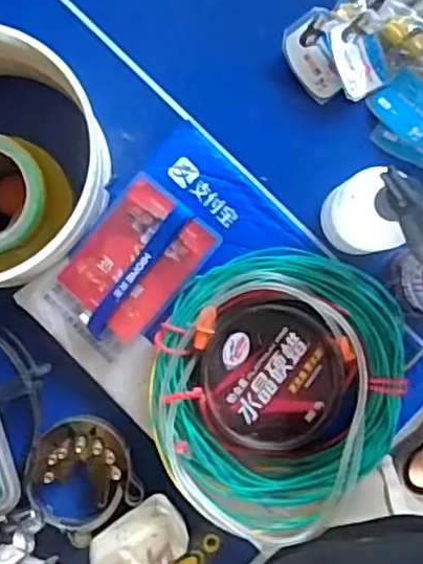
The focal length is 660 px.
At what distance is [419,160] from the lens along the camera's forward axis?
0.626 metres

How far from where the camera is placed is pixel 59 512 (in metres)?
0.612

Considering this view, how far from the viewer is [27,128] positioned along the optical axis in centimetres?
59.0

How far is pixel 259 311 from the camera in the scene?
0.575m

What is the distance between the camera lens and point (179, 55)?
0.633 m

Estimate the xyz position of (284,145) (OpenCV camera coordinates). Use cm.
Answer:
(7.0, -13.2, 63.5)

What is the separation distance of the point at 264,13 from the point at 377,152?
0.172 meters

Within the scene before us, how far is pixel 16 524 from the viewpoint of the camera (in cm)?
57.7

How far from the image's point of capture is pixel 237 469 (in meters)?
0.571

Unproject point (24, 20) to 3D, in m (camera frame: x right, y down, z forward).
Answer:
(-0.186, -0.261, 0.632)

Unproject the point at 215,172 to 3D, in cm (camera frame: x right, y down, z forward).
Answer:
(0.3, -10.1, 59.9)

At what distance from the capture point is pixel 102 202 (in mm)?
598

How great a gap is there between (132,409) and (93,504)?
10.3cm

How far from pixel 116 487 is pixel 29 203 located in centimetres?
26.6

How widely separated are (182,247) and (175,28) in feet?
0.737

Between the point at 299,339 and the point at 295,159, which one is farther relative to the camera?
the point at 295,159

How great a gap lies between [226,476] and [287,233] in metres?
0.216

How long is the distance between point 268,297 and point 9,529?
0.297 m

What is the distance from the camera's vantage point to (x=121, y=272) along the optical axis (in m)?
0.588
